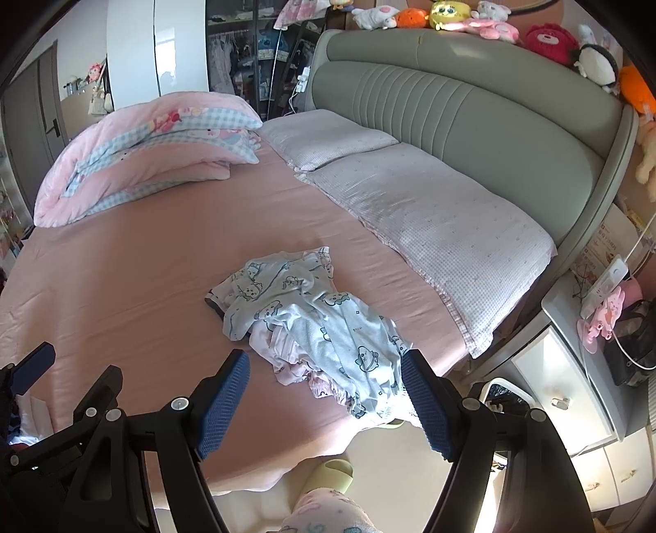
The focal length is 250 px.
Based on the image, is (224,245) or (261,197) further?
(261,197)

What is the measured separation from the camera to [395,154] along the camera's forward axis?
722 millimetres

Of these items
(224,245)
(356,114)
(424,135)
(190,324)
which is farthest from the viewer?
(356,114)

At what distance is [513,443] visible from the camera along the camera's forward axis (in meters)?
0.055

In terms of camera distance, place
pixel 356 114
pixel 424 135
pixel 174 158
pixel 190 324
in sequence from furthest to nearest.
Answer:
pixel 356 114, pixel 424 135, pixel 174 158, pixel 190 324

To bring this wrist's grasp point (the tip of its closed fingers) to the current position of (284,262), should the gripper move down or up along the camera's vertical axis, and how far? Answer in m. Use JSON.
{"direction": "up", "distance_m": 0.075}

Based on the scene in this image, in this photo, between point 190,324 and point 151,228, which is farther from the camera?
point 151,228

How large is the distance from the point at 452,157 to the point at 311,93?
1.040m

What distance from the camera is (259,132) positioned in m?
1.028

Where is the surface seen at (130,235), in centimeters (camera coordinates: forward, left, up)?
(55.2, 56.9, 14.1)

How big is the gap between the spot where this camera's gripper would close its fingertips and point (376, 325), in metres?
0.215

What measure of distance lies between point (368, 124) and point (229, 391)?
111.8cm

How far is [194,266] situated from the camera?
48.2 cm

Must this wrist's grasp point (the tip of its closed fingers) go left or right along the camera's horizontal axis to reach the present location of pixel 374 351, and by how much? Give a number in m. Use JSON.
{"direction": "right", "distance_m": 0.056}

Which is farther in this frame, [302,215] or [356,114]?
[356,114]

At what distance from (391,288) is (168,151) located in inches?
29.61

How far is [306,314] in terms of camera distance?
1.028 ft

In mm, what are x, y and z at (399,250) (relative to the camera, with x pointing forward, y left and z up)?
(508, -147, 71)

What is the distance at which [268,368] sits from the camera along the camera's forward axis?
349mm

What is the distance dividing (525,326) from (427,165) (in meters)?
0.537

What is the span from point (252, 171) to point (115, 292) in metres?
0.578

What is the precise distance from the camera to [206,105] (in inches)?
23.00

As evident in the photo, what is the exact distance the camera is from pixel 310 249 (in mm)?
527

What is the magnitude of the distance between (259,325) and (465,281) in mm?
347

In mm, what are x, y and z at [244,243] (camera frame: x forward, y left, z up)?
(533, 187, 91)

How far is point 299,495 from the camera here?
0.522 metres

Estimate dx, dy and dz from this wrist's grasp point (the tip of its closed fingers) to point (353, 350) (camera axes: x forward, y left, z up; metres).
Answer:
(0.172, -0.029, -0.044)
